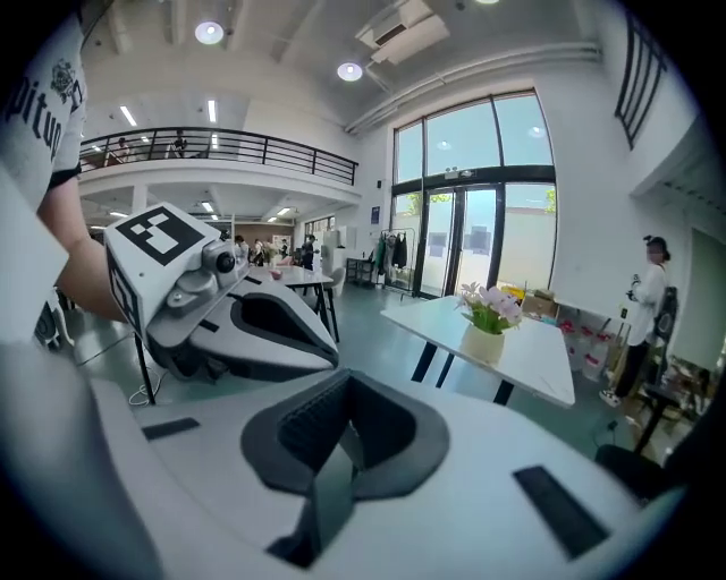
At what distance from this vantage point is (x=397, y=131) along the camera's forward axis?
334.9 centimetres

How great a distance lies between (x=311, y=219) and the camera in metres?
5.320

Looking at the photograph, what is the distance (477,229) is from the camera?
106.41 inches

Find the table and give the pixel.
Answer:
(532, 352)

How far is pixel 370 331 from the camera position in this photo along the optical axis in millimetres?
2146

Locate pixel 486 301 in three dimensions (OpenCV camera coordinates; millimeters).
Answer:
(341, 36, 384)

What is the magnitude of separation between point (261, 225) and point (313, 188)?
2305 millimetres

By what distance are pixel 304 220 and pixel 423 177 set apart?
12.598ft

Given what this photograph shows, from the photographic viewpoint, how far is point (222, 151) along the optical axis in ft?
7.961

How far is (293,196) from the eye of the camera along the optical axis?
13.111 feet

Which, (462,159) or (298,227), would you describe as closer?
(462,159)

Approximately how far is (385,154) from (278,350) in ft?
15.849

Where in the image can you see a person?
[649,306]

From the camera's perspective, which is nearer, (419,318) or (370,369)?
(419,318)

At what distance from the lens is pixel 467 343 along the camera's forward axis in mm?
439

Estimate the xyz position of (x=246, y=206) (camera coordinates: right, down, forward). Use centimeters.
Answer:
(-313.4, -234.7, 414.1)

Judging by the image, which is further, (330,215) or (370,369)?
(330,215)

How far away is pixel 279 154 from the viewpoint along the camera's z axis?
305.4cm
